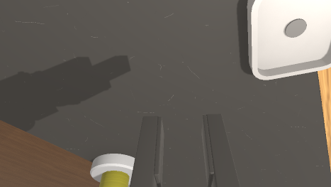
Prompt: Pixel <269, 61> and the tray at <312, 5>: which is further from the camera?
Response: pixel <269, 61>

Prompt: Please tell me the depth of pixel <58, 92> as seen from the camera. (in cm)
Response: approximately 27.5 cm

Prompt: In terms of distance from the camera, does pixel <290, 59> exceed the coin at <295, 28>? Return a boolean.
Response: true

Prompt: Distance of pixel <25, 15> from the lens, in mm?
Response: approximately 202 mm

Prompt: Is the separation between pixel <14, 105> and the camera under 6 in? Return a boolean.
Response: false

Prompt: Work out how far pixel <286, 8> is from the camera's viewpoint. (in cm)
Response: approximately 18.0 cm

